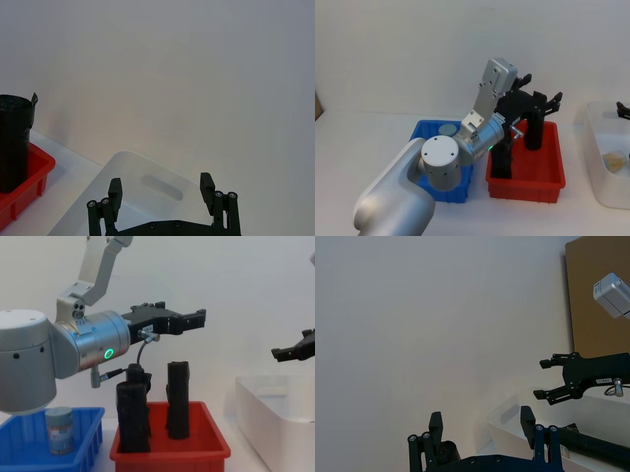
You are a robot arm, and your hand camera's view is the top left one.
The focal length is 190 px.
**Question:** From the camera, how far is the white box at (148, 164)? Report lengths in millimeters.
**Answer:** Approximately 329 mm

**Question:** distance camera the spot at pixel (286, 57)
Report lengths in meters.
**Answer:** Approximately 0.242 m

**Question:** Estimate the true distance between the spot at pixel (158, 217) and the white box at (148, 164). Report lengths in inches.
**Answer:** Approximately 4.4 in

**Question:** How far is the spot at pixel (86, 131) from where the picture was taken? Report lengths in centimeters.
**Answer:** Approximately 39.4 cm

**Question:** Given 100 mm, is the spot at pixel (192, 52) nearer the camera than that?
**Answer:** Nope

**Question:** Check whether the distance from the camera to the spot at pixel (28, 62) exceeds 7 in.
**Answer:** Yep

